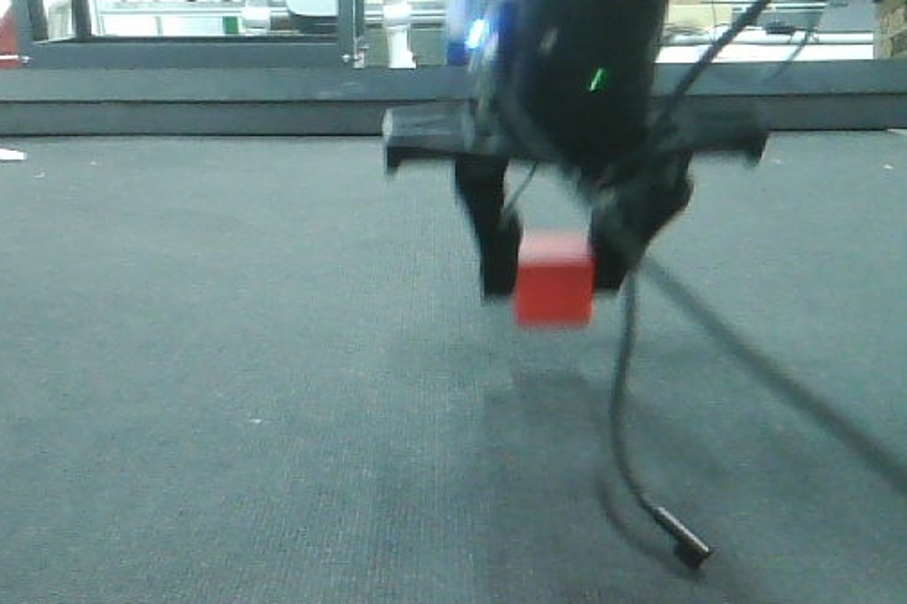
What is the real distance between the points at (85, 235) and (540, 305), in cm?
43.3
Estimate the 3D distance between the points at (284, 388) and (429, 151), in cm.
13.8
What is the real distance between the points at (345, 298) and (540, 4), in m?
0.267
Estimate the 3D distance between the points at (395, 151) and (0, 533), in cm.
22.0
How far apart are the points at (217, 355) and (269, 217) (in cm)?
29.8
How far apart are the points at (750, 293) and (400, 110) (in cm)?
63.0
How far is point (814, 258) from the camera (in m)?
0.607
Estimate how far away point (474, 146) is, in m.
0.378
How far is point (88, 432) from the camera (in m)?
0.401
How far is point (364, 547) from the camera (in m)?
0.313
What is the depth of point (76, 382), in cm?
45.2
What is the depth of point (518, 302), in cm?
41.7
